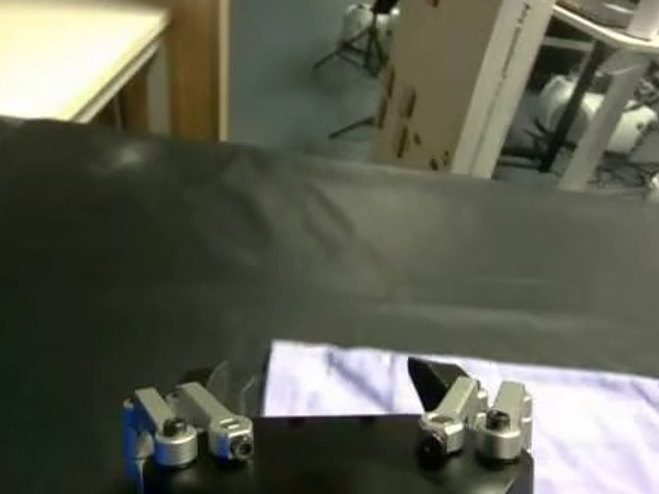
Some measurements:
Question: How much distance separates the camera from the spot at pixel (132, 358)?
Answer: 10.8 inches

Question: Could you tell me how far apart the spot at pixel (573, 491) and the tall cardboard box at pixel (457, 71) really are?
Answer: 42.2 inches

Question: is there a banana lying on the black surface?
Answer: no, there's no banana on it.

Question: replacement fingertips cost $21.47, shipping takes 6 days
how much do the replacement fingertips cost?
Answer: $21.47

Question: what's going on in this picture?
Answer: a two-fingered gripper is over a black-covered surface with a pale cloth on it, and a cardboard box and other clutter are in the background.

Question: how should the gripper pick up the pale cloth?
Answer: pinch it gently by an edge

